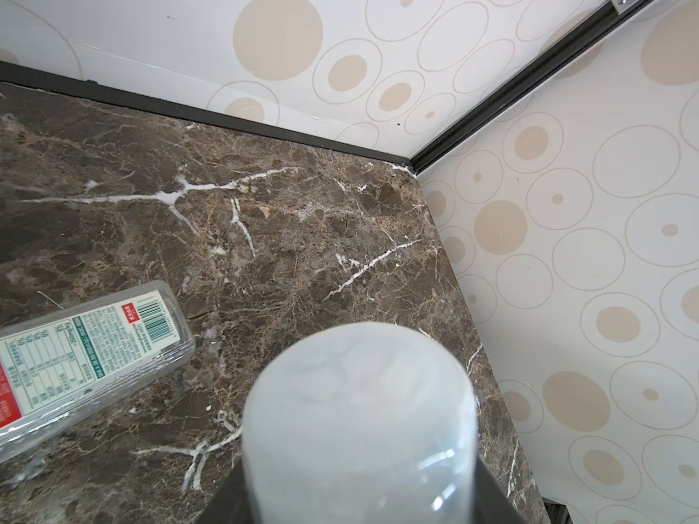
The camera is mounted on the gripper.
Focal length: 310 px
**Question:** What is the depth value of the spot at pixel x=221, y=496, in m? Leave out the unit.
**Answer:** 0.072

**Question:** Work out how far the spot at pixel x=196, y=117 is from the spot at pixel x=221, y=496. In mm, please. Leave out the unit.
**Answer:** 404

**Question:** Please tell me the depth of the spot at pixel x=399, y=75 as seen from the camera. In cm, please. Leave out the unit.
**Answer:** 47.4

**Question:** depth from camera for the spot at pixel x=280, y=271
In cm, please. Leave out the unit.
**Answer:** 36.4

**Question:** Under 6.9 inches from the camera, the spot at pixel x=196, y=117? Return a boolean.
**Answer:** false

